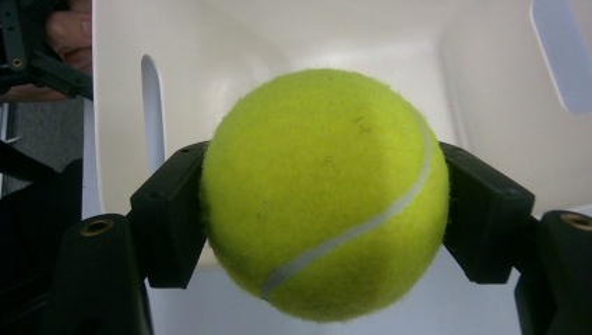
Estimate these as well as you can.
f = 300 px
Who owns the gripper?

The photo can't tell me who owns the gripper.

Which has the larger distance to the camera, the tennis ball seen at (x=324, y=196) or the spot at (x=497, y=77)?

The spot at (x=497, y=77).

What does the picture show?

A yellow-green tennis ball is held between black gripper jaws, with a white plastic container behind it.

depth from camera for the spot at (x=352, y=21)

Approximately 0.269 m.

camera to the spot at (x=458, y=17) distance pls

Approximately 0.257 m.

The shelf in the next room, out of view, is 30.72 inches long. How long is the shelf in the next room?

The shelf is 30.72 inches long.

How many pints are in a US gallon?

8 pints

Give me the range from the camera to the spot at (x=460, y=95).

Approximately 0.274 m.

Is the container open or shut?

The container is open at the top.

